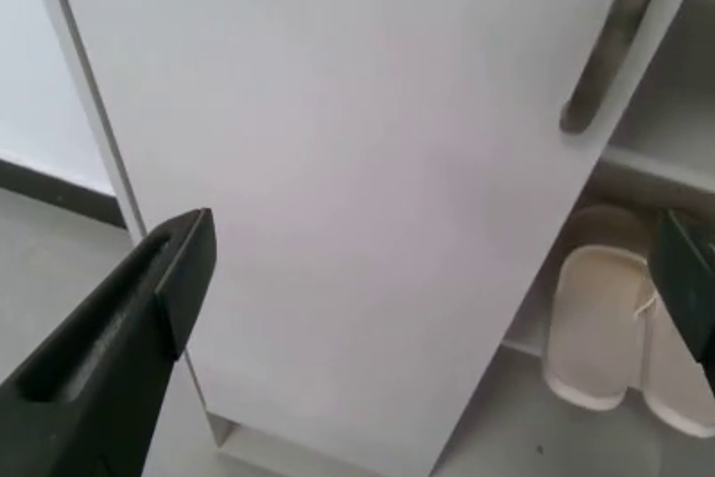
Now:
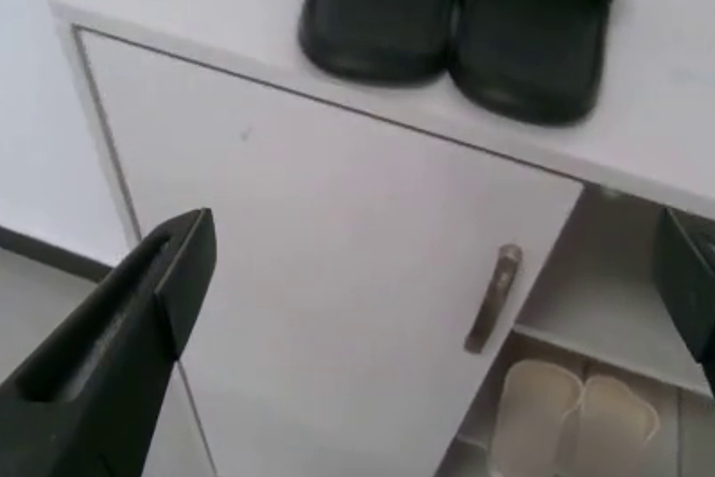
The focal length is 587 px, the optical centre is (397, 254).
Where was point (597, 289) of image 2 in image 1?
[697, 114]
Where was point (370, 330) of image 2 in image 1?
[405, 126]
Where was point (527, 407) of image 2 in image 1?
[587, 306]
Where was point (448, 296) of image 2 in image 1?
[530, 34]
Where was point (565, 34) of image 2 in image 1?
out of view
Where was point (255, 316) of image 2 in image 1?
[241, 123]
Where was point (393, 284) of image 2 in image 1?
[444, 22]
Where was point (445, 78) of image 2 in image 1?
out of view
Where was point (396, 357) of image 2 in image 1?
[442, 173]
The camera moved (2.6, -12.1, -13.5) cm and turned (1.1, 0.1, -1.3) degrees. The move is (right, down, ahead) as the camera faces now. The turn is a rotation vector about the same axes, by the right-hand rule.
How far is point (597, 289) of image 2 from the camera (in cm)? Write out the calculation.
Same point in image 1: (697, 114)
Lens distortion: small
Without the rotation = (697, 114) rotated by (-1.1, -0.1, 1.3) degrees = (697, 133)
Disparity in y = 133 - 289 = -156 px
Pixels from centre = 133 - 254 = -121 px
Depth = (focal length · move down - pixels from centre · move ahead) / disparity = (587 · (-12.1) - (-121) · (-13.5)) / (-156) = (-7102.7 - 1633.5) / (-156) = -8736.2 / (-156) = 56.0 cm
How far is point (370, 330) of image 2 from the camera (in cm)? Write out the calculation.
Same point in image 1: (405, 126)
Lens distortion: small
Without the rotation = (405, 126) rotated by (-1.1, -0.1, 1.3) degrees = (407, 138)
Disparity in y = 138 - 330 = -192 px
Pixels from centre = 138 - 254 = -116 px
Depth = (focal length · move down - pixels from centre · move ahead) / disparity = (587 · (-12.1) - (-116) · (-13.5)) / (-192) = (-7102.7 - 1566) / (-192) = -8668.7 / (-192) = 45.1 cm
